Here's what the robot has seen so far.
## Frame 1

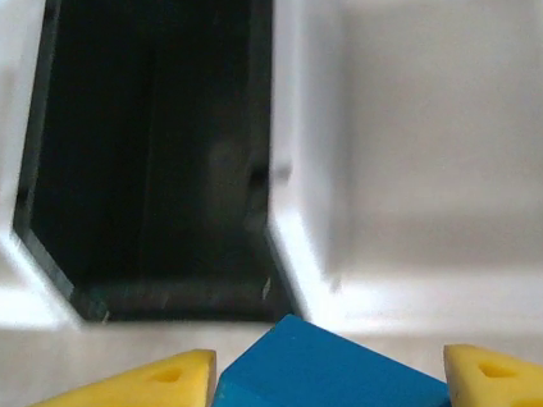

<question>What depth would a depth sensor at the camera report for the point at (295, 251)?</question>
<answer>It's 189 millimetres away.</answer>
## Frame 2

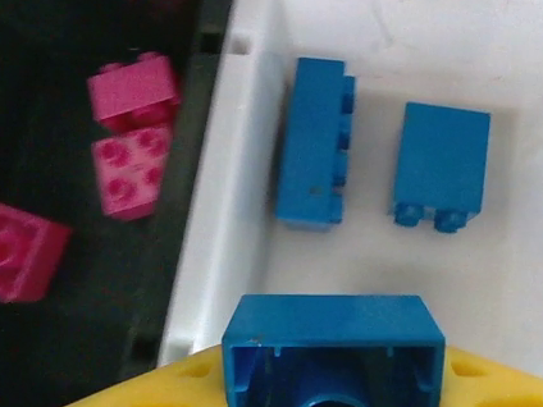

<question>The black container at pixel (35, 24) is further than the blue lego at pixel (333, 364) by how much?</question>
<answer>The gap is 139 millimetres.</answer>
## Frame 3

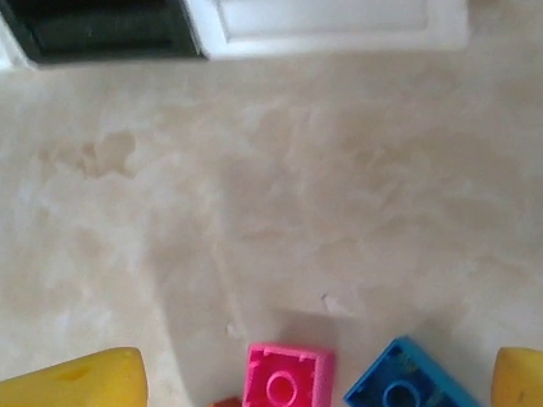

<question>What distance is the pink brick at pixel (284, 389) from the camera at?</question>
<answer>I'd say 205 millimetres.</answer>
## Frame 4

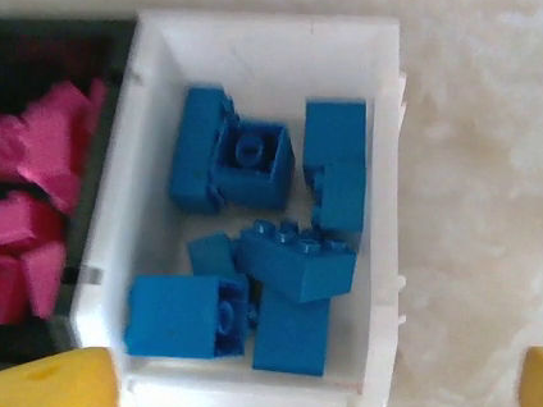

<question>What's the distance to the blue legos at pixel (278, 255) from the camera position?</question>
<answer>Approximately 224 millimetres.</answer>
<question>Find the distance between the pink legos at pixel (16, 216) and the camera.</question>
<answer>About 262 millimetres.</answer>
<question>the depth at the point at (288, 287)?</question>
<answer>Looks like 222 millimetres.</answer>
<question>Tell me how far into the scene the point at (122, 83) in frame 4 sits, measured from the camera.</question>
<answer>Its depth is about 228 millimetres.</answer>
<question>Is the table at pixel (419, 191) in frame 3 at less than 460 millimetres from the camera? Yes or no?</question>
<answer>yes</answer>
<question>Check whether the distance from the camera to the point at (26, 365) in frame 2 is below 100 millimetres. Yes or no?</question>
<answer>no</answer>
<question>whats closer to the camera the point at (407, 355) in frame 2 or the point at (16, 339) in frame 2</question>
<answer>The nearer one is the point at (407, 355) in frame 2.</answer>
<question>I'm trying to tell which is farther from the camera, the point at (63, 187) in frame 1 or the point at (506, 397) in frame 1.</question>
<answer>The point at (63, 187) in frame 1 is further away.</answer>
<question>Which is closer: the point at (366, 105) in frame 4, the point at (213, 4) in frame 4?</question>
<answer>Going with the point at (366, 105) in frame 4.</answer>
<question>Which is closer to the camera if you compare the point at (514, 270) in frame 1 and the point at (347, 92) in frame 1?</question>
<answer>Looks like the point at (514, 270) in frame 1.</answer>
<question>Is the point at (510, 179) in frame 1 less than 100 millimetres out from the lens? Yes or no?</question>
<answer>no</answer>
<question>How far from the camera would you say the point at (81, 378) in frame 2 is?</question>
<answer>Roughly 216 millimetres from the viewpoint.</answer>
